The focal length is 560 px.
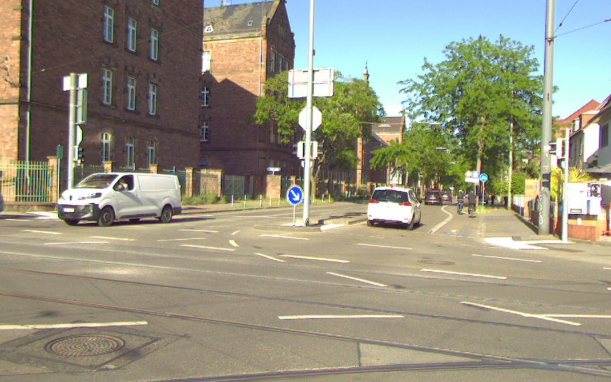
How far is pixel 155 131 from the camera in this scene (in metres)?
39.9

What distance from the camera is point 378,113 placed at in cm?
5944

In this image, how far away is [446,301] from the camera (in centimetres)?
781

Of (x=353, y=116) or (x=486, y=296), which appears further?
(x=353, y=116)

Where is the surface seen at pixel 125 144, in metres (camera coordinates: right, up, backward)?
(-12.10, 3.01, -36.88)

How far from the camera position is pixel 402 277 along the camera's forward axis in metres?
9.66

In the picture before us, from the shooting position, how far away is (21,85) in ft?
90.5

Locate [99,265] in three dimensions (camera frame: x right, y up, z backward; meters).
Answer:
(-3.62, -1.26, -9.59)

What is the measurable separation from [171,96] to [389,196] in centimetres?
2494

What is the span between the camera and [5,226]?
56.6 ft

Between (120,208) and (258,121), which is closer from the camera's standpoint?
(120,208)

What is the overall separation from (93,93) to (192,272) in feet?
88.9

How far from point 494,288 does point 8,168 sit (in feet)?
85.0

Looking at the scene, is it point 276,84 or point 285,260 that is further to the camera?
point 276,84

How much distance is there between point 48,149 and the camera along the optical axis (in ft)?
97.3

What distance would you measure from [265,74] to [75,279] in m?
54.3

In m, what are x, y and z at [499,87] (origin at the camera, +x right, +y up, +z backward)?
(16.44, 8.58, -49.89)

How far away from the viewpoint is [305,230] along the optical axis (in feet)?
61.5

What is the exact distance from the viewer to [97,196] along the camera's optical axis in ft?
62.4

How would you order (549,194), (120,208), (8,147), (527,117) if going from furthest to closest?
1. (527,117)
2. (8,147)
3. (549,194)
4. (120,208)

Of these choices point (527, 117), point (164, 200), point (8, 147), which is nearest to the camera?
point (164, 200)

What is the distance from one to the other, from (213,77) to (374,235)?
46928 millimetres

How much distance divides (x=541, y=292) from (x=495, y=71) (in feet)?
152
